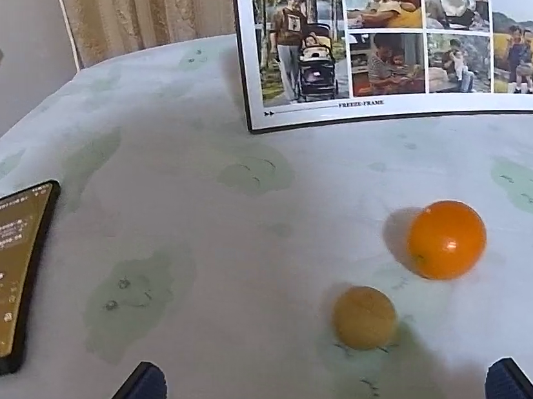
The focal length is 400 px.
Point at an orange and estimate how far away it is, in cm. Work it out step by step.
Position in the image: (448, 231)
Edge pixels: (446, 200), (446, 279)
Span in the image = 279 - 200 = 79 px
Real span ≈ 3.7 cm
Depth = focal length × real span / span in the image = 400 × 3.7 / 79 = 18.7 cm
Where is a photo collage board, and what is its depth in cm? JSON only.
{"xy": [348, 33], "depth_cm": 26.9}
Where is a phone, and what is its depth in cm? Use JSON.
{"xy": [0, 336], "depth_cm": 15.2}
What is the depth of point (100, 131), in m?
0.315
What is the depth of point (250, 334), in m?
0.167
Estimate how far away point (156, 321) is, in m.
0.172
